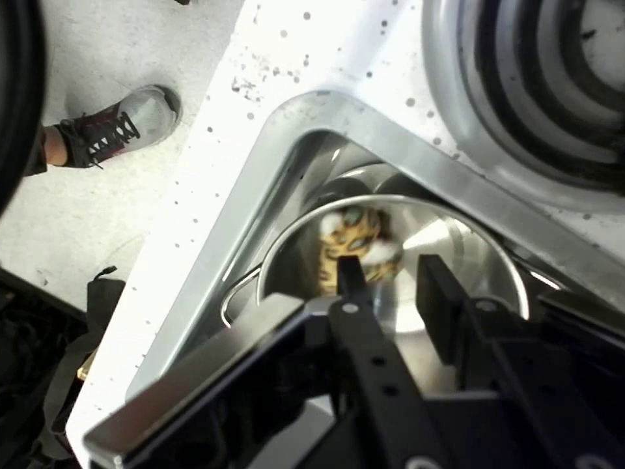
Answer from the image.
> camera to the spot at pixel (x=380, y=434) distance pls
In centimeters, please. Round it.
about 7 centimeters
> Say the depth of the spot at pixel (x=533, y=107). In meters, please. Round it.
about 0.16 meters
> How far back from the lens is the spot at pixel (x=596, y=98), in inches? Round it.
about 6 inches
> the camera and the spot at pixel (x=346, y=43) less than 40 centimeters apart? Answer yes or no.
yes
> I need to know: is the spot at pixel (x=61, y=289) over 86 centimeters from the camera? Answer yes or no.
yes
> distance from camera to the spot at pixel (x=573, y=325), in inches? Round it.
about 5 inches
